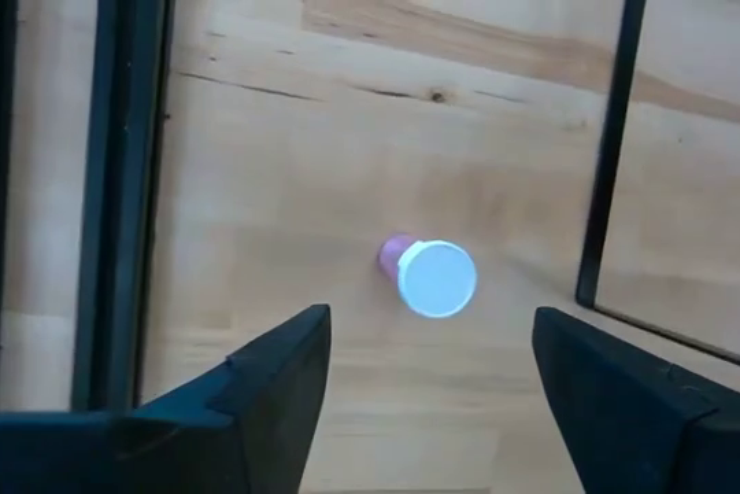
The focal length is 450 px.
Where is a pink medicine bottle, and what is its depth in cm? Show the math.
Pixel: (430, 279)
Edge pixels: (402, 297), (455, 244)
Size in the image = sqrt((455 - 402)^2 + (297 - 244)^2) = 75 px
Real size ≈ 2.6 cm
Distance = focal length * real size / size in the image = 450 * 2.6 / 75 = 15.6 cm
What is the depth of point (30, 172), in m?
0.174
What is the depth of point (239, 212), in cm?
19.6
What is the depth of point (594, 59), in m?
0.223
